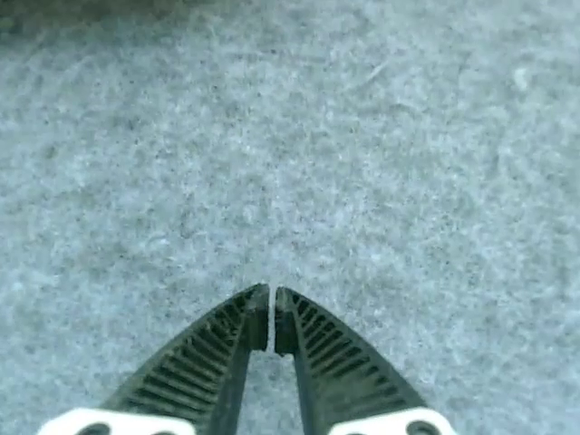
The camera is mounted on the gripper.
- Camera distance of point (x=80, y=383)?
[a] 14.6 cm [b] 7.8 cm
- [a] 14.6 cm
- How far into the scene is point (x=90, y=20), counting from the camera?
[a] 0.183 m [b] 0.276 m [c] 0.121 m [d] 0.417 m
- [a] 0.183 m
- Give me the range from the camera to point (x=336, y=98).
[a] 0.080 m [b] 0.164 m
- [b] 0.164 m
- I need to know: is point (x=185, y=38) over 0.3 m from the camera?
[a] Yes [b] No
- [b] No
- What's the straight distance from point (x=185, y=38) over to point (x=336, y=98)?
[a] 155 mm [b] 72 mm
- [b] 72 mm
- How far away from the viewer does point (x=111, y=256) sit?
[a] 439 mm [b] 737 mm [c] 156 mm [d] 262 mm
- [c] 156 mm
